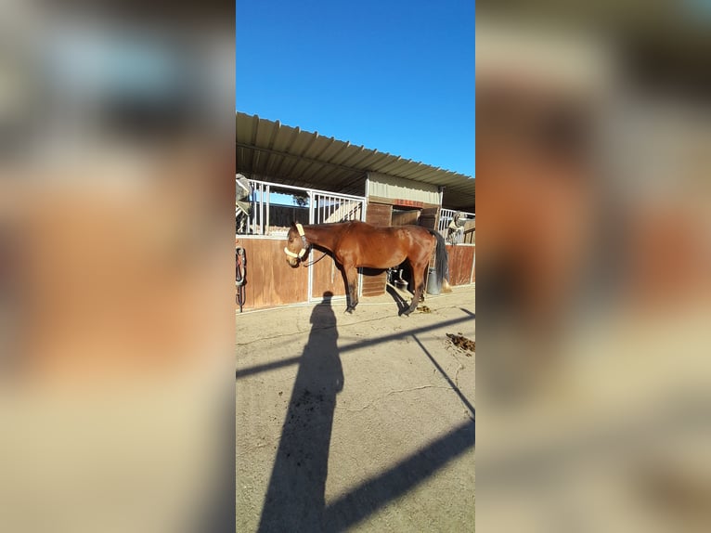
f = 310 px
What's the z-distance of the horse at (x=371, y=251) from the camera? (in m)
4.380
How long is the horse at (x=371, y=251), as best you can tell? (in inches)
87.9
